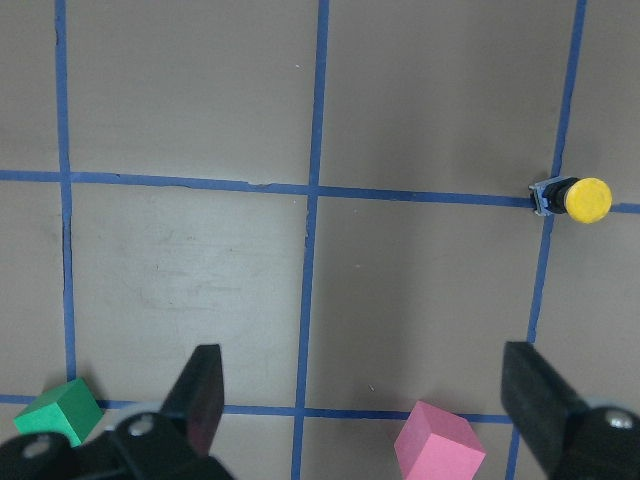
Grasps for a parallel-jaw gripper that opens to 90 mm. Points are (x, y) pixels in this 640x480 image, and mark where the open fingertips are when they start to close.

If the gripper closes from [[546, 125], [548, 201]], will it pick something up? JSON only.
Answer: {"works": false, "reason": "finger_hits_object"}

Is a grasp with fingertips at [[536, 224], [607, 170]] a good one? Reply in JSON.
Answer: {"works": true}

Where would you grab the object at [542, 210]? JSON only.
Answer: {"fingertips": [[562, 229], [579, 165]]}

